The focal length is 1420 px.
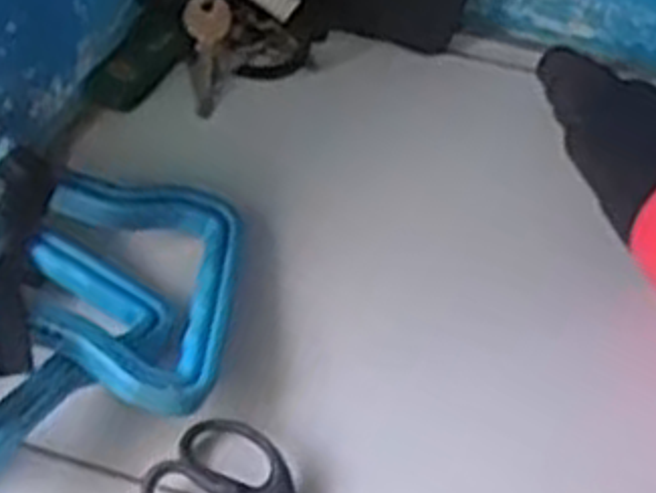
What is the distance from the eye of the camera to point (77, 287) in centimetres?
62.3

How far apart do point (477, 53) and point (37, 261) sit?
0.262 meters

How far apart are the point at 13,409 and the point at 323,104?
0.255 metres

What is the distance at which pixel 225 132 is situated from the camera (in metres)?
0.722

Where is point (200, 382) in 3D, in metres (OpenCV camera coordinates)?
(-0.052, 0.055, 0.575)

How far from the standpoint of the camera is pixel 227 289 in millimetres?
610

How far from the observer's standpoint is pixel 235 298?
25.14 inches

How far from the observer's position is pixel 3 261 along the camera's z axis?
1.856 feet

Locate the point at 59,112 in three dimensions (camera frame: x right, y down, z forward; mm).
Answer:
(-133, -66, 708)

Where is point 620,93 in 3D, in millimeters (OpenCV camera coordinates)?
(136, -71, 660)

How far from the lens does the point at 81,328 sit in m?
0.570

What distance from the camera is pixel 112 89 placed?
2.350ft

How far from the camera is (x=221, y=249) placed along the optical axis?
2.050ft

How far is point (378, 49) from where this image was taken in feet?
2.425

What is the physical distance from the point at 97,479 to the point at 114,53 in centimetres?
25.2

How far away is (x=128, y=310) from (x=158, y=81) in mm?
151
